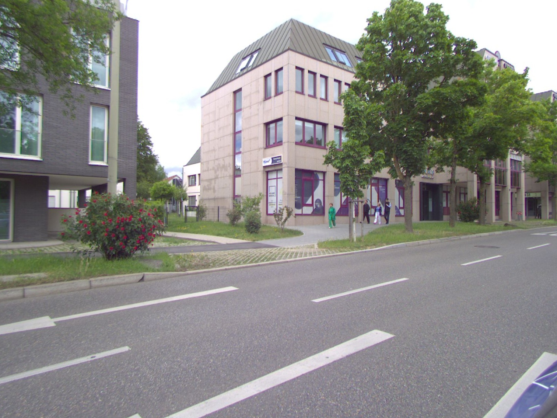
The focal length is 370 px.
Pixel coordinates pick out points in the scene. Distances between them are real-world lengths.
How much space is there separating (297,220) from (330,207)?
2.67m

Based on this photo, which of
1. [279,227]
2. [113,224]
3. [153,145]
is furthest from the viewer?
[153,145]

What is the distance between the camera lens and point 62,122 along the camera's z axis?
15092 millimetres

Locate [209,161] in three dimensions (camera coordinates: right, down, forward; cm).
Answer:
(-609, -402, 3163)

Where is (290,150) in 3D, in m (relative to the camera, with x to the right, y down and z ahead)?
(0.71, -3.63, 23.55)

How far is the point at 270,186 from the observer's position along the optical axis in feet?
83.9

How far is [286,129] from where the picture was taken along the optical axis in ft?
77.7

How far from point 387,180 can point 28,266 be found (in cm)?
2790

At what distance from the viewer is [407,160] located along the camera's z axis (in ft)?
60.0

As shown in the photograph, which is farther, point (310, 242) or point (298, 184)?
point (298, 184)

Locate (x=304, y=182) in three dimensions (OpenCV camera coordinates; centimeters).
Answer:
(174, -172, 2493)

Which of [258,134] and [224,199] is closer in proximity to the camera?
[258,134]

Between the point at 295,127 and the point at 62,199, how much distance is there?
26.4 metres

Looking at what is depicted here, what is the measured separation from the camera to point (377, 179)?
3013 cm

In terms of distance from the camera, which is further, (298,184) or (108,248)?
(298,184)

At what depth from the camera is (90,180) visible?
18971mm

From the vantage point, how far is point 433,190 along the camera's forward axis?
35717mm

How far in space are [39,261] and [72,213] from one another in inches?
51.2

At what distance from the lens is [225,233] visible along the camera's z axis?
19.2 meters

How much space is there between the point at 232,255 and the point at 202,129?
944 inches

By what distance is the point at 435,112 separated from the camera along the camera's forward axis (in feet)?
60.0

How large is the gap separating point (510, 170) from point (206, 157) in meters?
29.8

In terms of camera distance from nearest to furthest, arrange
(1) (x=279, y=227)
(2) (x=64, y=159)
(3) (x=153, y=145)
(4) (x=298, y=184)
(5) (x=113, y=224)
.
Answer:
(5) (x=113, y=224) → (2) (x=64, y=159) → (1) (x=279, y=227) → (4) (x=298, y=184) → (3) (x=153, y=145)
